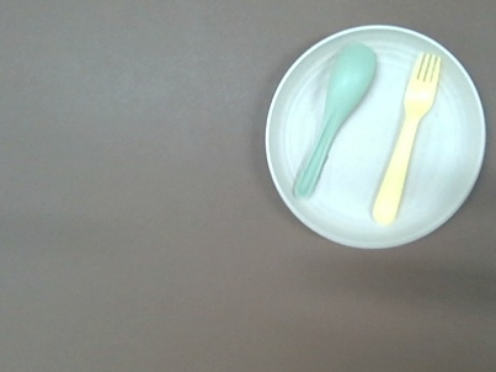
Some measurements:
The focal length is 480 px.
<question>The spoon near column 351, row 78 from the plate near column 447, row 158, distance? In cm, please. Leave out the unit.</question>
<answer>11.9</answer>
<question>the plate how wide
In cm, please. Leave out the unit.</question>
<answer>20.3</answer>
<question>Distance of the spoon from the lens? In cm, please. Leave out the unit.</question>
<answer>43.2</answer>
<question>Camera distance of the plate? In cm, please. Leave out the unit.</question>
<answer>45.7</answer>
